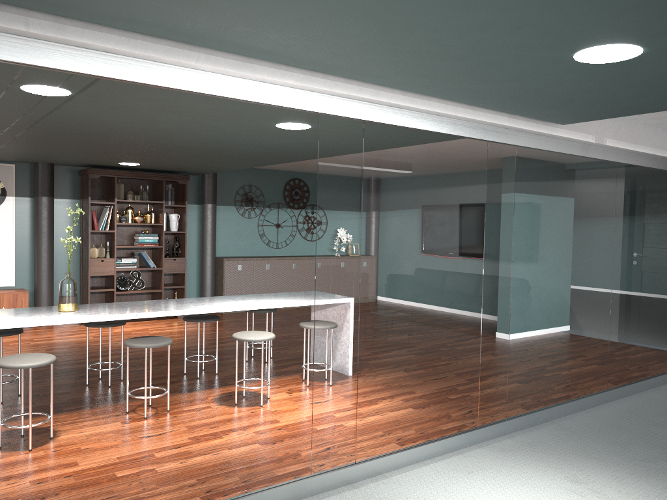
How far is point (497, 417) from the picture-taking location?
373 cm

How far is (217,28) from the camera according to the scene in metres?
2.07

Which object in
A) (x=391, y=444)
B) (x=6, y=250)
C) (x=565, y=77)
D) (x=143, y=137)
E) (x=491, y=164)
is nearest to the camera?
(x=565, y=77)

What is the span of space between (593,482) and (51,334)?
19.4ft

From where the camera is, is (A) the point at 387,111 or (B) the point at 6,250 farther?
(B) the point at 6,250

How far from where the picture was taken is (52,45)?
206 centimetres

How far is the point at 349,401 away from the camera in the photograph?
9.83ft

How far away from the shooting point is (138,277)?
787 centimetres

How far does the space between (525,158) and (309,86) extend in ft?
5.85

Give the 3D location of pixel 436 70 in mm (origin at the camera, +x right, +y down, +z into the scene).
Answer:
(456, -793, 2554)

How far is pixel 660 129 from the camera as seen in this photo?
467 centimetres

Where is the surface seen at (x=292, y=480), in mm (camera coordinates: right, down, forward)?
(-199, 1124, 2819)

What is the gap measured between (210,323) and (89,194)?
7.35 feet

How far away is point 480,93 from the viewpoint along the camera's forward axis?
2.96 metres

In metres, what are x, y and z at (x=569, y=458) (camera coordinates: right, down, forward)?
(1.39, 1.23, 3.40)

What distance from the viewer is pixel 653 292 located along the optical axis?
4.93 m

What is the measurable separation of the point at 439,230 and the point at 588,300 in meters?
1.70

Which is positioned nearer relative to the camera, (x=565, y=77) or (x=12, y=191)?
(x=565, y=77)

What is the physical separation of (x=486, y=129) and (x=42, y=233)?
5.87m

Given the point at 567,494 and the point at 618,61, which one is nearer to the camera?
the point at 618,61

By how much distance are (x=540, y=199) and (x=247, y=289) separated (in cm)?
562

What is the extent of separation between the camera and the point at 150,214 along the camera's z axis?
7800 mm

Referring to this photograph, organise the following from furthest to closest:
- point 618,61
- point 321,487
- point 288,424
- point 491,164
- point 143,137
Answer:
point 143,137, point 288,424, point 491,164, point 321,487, point 618,61
